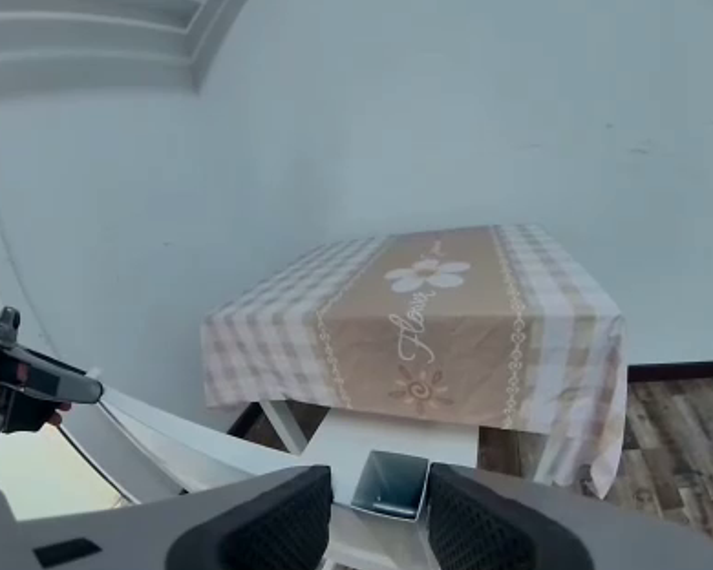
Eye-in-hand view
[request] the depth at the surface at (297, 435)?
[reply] 0.773 meters
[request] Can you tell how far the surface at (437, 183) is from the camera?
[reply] 0.935 meters
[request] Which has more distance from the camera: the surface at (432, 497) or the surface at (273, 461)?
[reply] The surface at (273, 461)
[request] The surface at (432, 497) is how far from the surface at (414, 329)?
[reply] 0.322 meters
